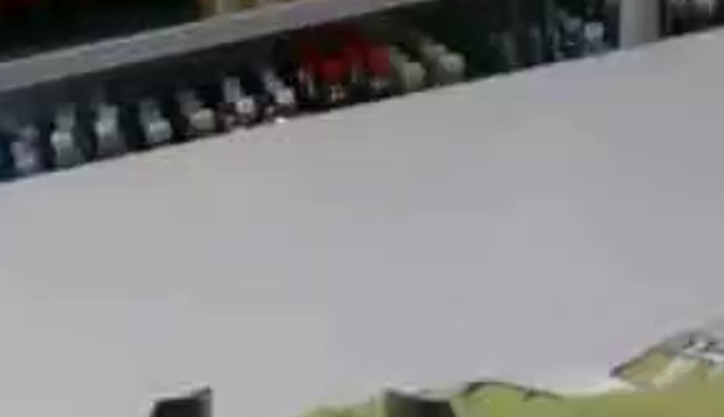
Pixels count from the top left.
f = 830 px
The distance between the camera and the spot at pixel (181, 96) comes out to 1.41 metres.
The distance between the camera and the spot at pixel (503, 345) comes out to 0.34 metres.
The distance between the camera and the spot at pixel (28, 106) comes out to 1.41 metres.
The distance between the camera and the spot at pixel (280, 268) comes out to 0.41 metres.
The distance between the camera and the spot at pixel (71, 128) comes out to 1.30 metres.
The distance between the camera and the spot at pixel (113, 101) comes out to 1.41 metres.
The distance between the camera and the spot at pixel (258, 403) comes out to 0.32 metres.
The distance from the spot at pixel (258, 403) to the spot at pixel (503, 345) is 0.10 metres.
